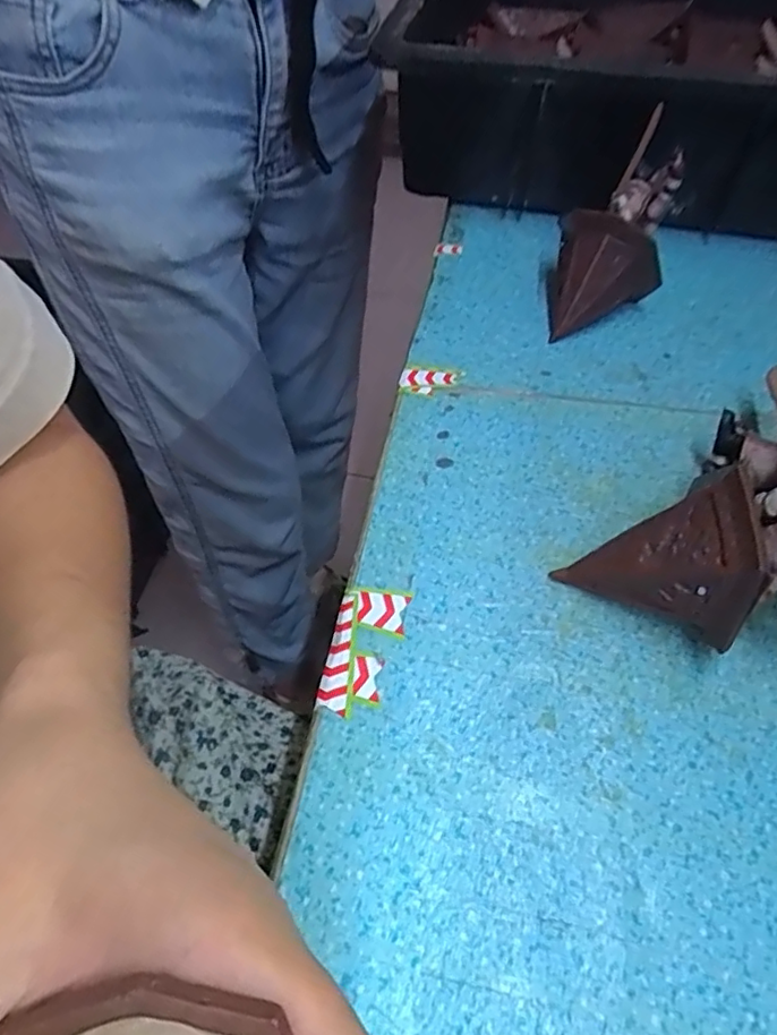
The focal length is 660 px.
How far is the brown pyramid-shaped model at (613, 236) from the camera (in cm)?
35.6
